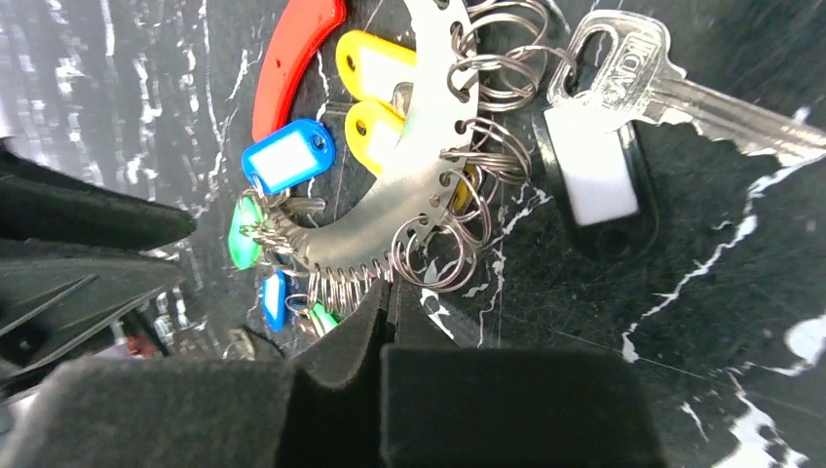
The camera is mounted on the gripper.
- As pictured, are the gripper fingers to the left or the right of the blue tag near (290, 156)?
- Right
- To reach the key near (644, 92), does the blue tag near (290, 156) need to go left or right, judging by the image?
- Right
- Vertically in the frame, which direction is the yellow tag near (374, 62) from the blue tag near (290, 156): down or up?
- Up
